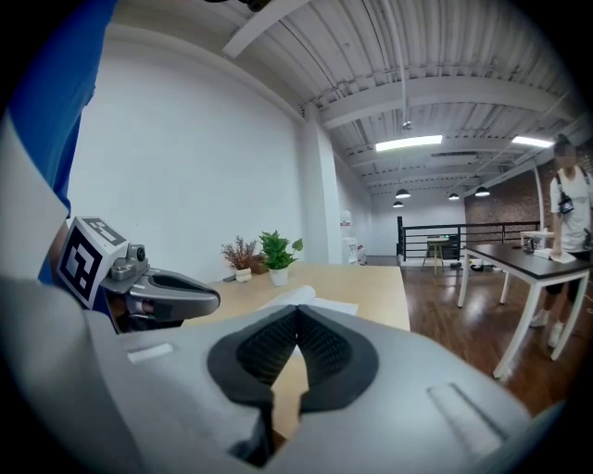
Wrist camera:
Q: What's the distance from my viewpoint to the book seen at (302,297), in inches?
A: Around 19.3in
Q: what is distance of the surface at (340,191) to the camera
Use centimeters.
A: Around 294.4cm
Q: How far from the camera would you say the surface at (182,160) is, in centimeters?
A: Around 64.9cm
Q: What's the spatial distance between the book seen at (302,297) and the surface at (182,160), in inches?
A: Around 40.3in
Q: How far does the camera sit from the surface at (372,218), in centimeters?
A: Around 532.1cm
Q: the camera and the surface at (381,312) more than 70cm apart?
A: No
